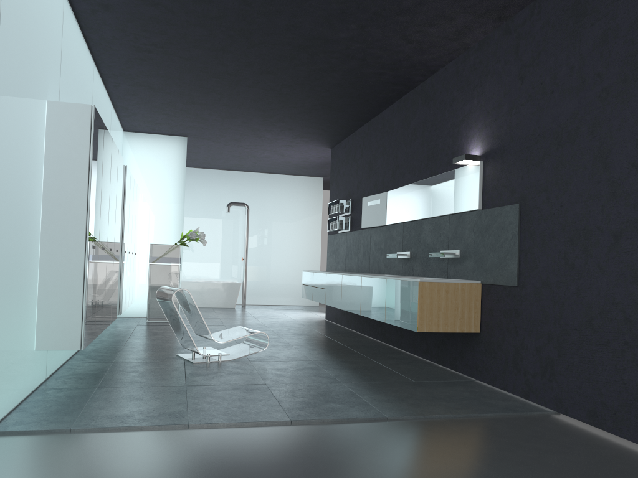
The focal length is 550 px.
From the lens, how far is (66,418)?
4.07m

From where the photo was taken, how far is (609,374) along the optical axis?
4175 millimetres

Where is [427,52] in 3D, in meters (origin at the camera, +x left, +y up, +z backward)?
(-1.30, 2.38, -6.62)

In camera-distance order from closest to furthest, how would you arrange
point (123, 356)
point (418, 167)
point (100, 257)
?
point (100, 257) < point (123, 356) < point (418, 167)

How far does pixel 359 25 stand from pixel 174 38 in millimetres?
2177

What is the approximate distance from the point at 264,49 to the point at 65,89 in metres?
2.33

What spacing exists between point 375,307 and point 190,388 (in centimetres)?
274

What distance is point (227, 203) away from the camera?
50.9 feet

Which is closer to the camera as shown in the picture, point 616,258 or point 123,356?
point 616,258

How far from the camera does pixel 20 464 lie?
10.5 feet

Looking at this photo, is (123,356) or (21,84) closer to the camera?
(21,84)

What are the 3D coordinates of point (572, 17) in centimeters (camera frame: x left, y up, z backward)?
(-217, 201, -474)

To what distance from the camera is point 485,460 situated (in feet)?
11.6

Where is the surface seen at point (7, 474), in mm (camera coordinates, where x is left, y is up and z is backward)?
(1717, -1232, -3041)

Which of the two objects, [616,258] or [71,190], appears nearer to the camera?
[616,258]

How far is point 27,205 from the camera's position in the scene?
441 cm

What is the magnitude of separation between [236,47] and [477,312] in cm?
419

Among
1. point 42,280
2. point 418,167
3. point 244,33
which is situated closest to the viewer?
point 42,280

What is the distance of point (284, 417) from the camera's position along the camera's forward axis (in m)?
4.30

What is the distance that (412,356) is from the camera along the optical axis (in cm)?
745

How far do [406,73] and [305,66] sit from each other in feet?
4.43

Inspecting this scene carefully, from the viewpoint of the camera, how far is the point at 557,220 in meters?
4.83

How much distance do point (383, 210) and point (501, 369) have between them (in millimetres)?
3850
